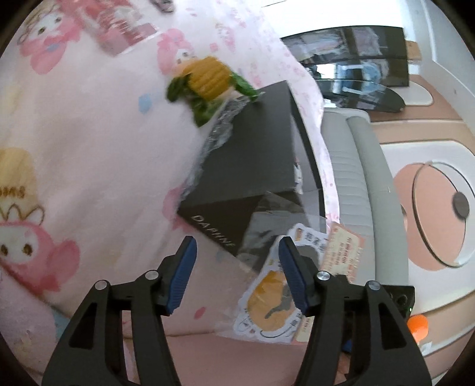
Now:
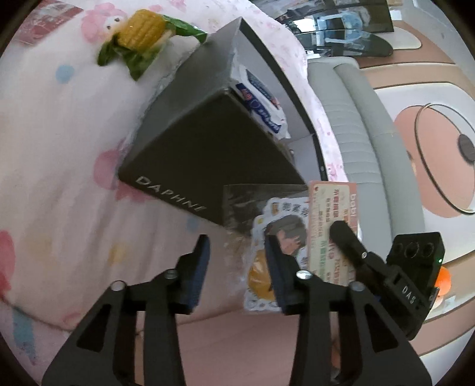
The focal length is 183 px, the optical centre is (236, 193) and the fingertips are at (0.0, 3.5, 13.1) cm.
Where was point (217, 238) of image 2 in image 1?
[231, 269]
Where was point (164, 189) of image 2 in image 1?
[211, 227]
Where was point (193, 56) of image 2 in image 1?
[244, 113]
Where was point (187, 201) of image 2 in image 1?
[224, 238]
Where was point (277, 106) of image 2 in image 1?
[297, 165]
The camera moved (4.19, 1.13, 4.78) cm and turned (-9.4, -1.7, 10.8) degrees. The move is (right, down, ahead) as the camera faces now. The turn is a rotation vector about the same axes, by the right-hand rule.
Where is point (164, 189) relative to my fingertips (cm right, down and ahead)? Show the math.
Same point in image 1: (211, 227)
Lens distortion: too large to triangulate
Depth by eye ≈ 13.6 cm
Right of the camera ≈ -5.7 cm
Down from the camera ≈ -0.3 cm
Offset = (right, down, depth) − fingertips = (-5.7, -0.3, 13.6) − (0.0, 3.5, 13.1) = (-5.7, -3.8, 0.5) cm
If I closed now, would that point be between the fingertips? no
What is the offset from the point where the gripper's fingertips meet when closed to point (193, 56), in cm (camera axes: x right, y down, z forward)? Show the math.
Same point in image 1: (244, 113)
Lens distortion: too large to triangulate
Depth by eye ≈ 14.5 cm
Right of the camera ≈ -4.4 cm
Down from the camera ≈ -13.9 cm
Offset = (right, down, depth) − fingertips = (-4.4, -13.9, 14.5) − (0.0, 3.5, 13.1) = (-4.4, -17.4, 1.4) cm
If I closed now, would that point be between the fingertips? no
